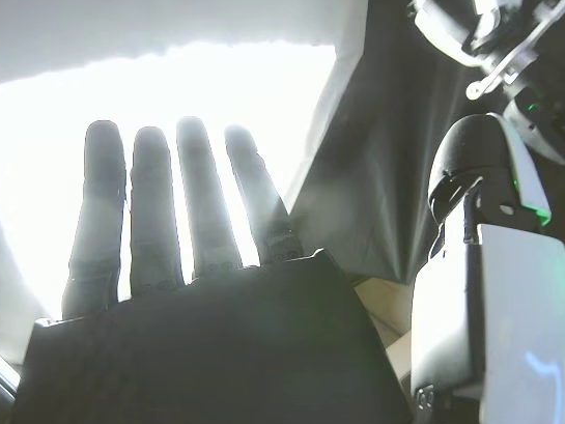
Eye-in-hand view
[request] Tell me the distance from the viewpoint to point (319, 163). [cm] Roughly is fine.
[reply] About 85 centimetres.
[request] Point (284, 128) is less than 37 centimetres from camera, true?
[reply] No.
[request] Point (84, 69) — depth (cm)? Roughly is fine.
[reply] About 33 centimetres.
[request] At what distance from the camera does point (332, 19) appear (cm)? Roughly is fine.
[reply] About 46 centimetres.
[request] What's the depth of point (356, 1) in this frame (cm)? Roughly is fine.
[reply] About 47 centimetres.
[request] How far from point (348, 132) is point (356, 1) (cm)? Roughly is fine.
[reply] About 33 centimetres.
